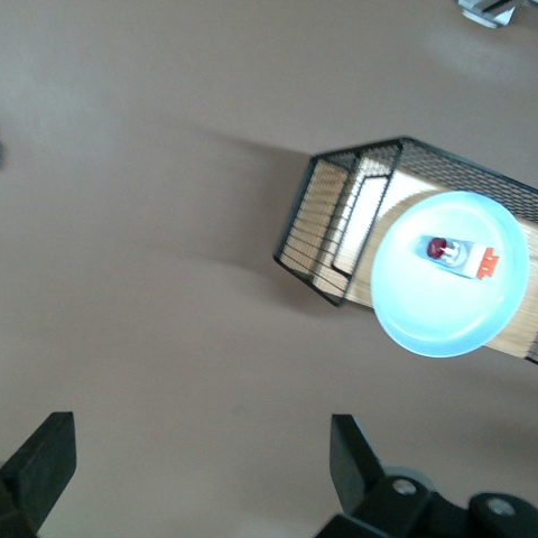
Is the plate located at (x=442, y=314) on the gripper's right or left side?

right

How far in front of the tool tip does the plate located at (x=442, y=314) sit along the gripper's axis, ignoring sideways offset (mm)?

338mm

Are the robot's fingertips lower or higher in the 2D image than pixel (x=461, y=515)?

higher

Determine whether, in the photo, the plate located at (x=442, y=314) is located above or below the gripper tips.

above

